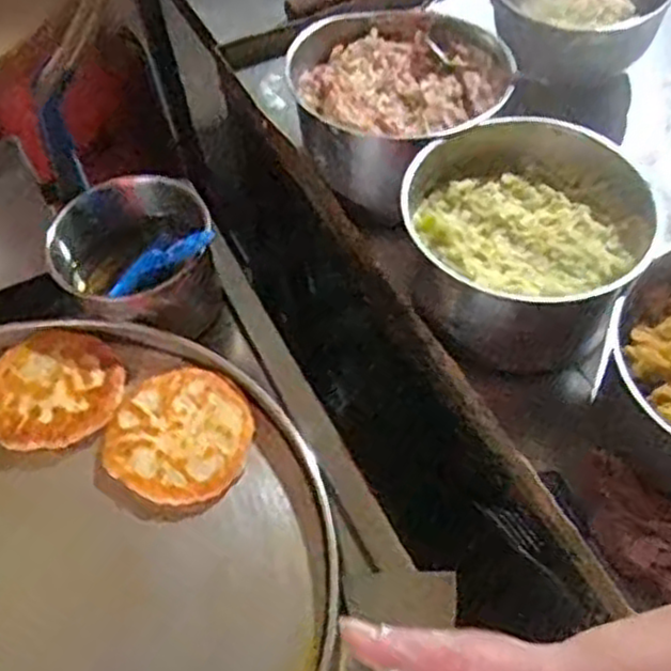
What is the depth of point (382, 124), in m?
0.755
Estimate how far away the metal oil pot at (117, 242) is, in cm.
79.5
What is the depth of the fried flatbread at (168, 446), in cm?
71.2
